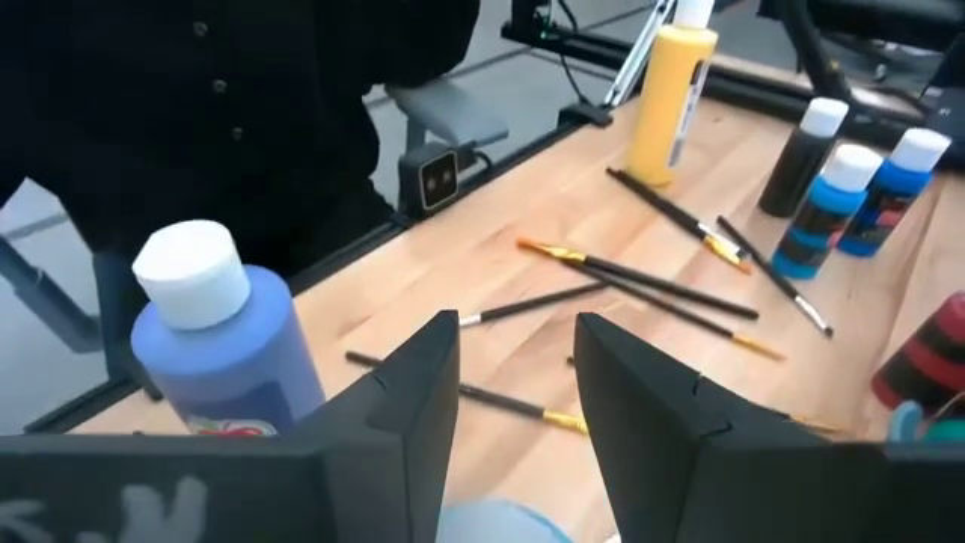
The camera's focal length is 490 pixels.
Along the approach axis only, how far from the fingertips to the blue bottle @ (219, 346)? About 3.4cm.
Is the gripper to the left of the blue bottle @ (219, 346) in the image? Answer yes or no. no
